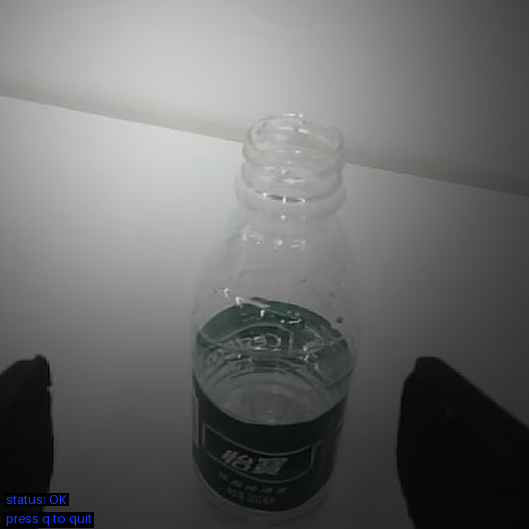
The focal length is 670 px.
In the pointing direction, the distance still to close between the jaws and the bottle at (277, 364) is 90 millimetres.
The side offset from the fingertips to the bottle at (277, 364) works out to 20 millimetres to the right.
